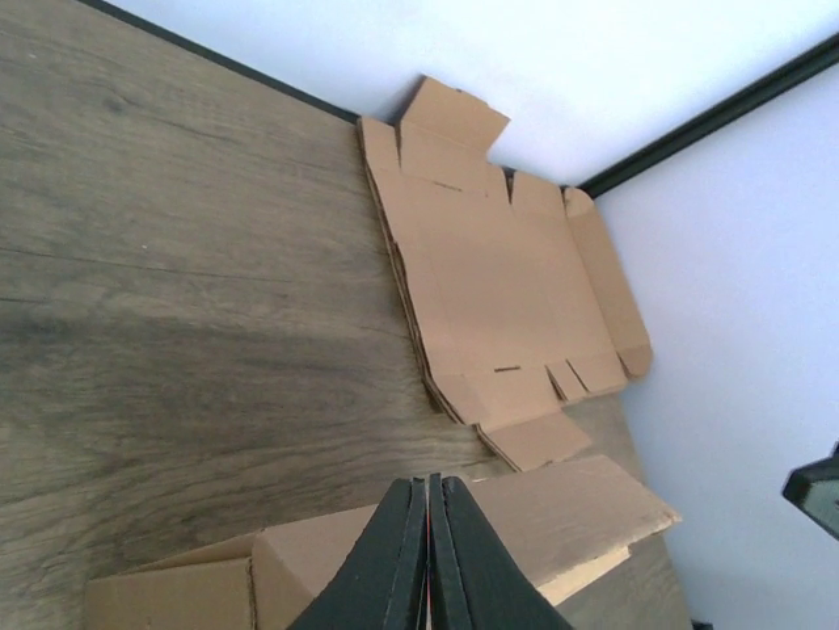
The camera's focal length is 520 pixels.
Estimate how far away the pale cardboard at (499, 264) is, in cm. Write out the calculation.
Real size ≈ 47.6 cm
Endpoints: (427, 77), (572, 452)
Size in the image = sqrt((572 - 427)^2 + (452 - 77)^2) = 402 px
Distance = focal length * real size / size in the image = 520 * 47.6 / 402 = 61.6 cm
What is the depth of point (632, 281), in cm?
90.9
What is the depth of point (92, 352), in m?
0.318
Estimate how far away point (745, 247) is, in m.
0.791
